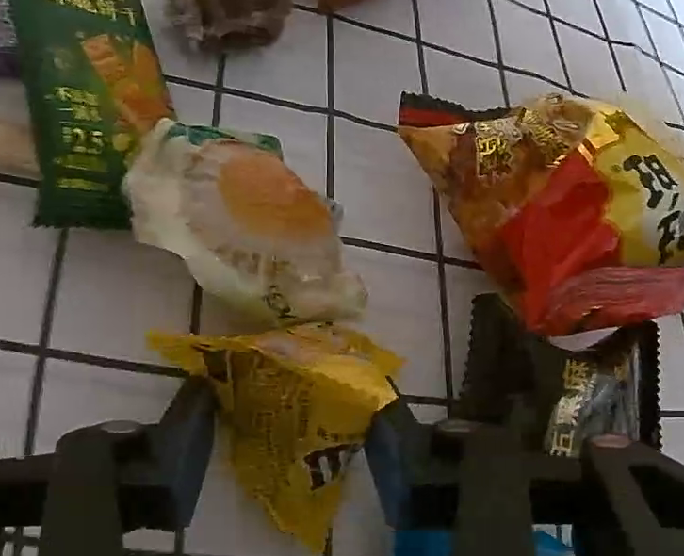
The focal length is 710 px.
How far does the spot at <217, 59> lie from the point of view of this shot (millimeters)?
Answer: approx. 221 millimeters
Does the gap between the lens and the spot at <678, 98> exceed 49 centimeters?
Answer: nope
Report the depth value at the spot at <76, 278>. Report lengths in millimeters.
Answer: approx. 174 millimeters
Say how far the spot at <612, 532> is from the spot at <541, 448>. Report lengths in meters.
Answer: approx. 0.109 meters
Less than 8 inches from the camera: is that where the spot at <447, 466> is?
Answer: yep
